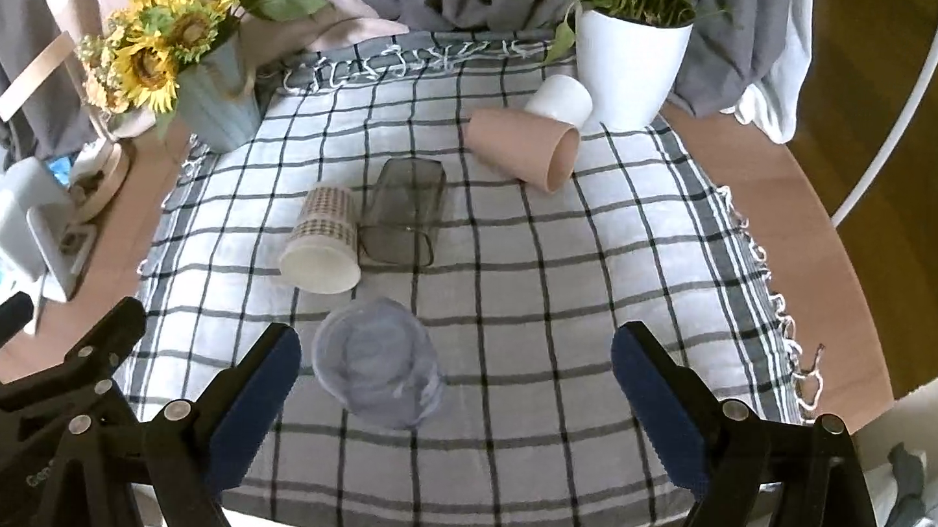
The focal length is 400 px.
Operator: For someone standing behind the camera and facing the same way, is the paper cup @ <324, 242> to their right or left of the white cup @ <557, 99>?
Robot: Left
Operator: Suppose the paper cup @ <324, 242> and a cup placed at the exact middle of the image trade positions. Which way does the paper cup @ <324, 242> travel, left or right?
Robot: Right
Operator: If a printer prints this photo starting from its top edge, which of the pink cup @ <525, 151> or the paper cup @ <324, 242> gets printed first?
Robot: The pink cup
